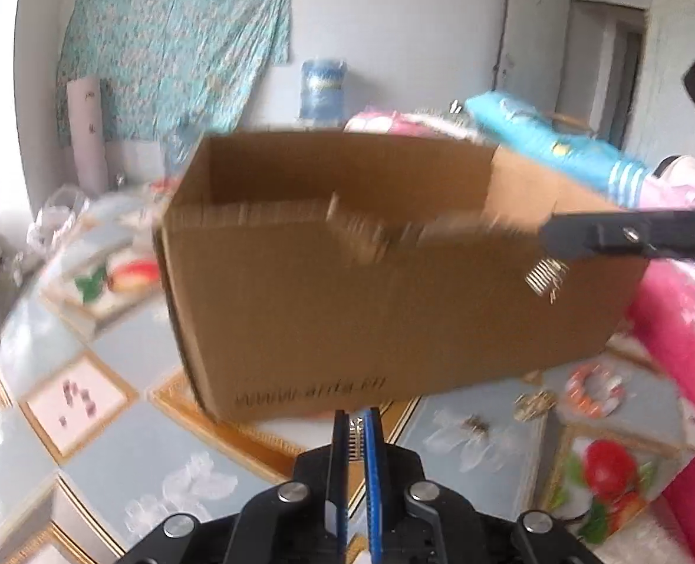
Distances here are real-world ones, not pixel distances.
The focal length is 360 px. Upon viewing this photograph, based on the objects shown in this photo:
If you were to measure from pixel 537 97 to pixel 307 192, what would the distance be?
3.162 m

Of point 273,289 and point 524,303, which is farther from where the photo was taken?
point 524,303

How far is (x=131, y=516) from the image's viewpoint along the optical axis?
12.0cm

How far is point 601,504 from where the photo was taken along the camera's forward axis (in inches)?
5.44

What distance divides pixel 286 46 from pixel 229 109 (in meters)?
0.521

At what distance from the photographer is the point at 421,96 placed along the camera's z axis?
7.672 ft

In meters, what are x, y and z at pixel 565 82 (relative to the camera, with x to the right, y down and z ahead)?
(1.927, -1.900, 2.503)

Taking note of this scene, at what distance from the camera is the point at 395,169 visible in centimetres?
36.3

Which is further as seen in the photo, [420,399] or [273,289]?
[420,399]

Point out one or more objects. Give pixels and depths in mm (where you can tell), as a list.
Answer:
- beaded ring (595, 390)
- table (164, 444): 158 mm
- box (380, 322): 162 mm

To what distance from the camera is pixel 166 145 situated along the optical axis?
5.910 ft

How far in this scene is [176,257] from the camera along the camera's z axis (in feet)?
0.407

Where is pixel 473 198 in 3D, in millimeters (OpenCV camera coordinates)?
(145, -101, 401)

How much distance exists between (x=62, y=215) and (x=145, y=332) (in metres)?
1.628

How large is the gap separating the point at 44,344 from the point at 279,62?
2228 mm

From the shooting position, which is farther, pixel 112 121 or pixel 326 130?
pixel 112 121

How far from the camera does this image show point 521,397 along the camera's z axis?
20.8cm

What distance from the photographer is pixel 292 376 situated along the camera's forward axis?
16.9cm
